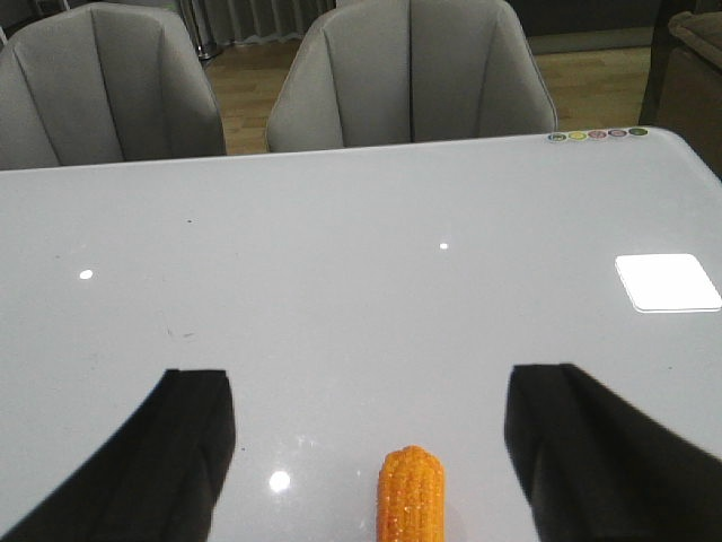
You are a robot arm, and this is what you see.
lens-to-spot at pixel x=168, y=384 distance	106mm
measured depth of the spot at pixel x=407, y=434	450mm
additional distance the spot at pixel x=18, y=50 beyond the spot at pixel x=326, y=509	676mm
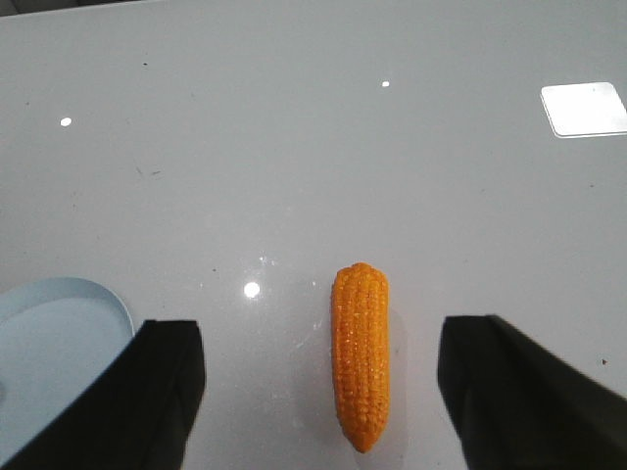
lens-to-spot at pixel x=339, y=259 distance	444mm
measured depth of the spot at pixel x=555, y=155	486mm
